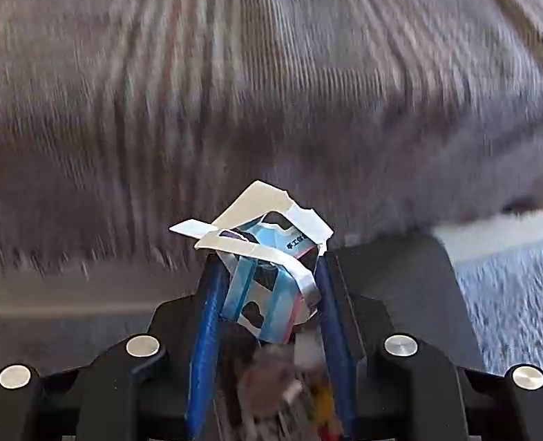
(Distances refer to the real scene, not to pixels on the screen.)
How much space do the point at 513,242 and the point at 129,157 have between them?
557 mm

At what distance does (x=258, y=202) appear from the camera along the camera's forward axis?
121 mm

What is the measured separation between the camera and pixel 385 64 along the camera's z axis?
0.580 ft

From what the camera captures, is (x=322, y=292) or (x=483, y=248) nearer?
(x=322, y=292)

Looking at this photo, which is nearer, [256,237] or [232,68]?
[256,237]

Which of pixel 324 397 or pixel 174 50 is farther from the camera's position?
pixel 324 397

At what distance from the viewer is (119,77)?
0.156m

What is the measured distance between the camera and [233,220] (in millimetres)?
118

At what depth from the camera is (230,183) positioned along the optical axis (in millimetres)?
206

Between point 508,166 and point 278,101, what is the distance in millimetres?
179

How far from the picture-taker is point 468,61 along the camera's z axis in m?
0.189

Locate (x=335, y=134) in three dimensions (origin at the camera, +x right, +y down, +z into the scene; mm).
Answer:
(29, -38, 186)

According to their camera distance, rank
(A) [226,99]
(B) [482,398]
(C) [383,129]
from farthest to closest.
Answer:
1. (C) [383,129]
2. (A) [226,99]
3. (B) [482,398]

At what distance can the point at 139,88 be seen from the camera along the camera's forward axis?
15.5 centimetres

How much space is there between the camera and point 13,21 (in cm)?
16.5

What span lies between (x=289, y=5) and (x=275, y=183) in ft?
0.295

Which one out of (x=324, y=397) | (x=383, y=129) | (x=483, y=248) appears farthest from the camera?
(x=483, y=248)

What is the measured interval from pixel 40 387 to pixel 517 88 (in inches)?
9.10

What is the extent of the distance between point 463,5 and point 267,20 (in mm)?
131

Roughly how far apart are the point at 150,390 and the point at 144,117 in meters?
0.115

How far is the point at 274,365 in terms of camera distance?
1.449 ft

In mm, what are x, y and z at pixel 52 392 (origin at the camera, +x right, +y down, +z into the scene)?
(-41, 35, 70)

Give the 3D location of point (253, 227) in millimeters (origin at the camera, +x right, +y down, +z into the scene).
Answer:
(-5, 2, 116)
